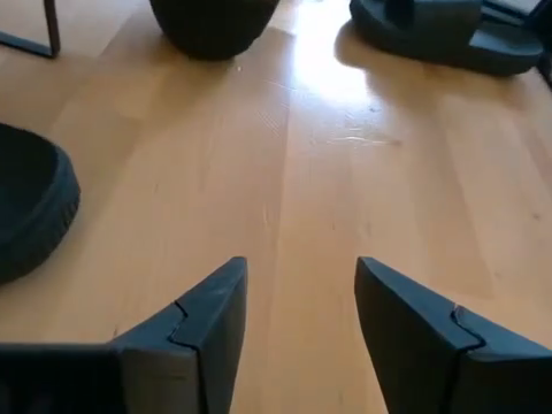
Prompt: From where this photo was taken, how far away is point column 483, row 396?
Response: Around 2.1 inches.

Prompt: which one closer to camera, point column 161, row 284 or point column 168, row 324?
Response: Point column 168, row 324, I think.

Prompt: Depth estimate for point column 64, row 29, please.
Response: The depth is 10.5 inches.

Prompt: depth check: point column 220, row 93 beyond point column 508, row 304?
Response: Yes

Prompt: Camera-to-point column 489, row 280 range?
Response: 9.1 inches or so.

